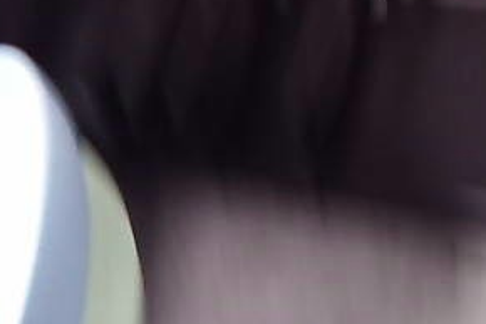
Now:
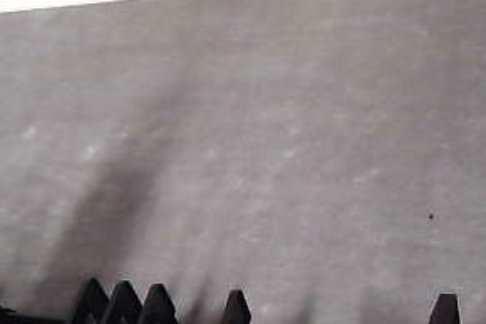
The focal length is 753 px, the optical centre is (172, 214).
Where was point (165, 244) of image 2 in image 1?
out of view
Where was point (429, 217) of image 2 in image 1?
out of view
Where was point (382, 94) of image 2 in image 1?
out of view
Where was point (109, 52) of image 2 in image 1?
out of view
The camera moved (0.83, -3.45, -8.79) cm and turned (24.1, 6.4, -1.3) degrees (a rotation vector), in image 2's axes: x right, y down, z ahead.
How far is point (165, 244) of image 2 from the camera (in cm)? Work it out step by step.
Same point in image 1: out of view, so can't triangulate
Estimated depth ≈ 56.0 cm
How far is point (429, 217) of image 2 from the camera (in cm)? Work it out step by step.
Same point in image 1: out of view, so can't triangulate
Estimated depth ≈ 49.7 cm
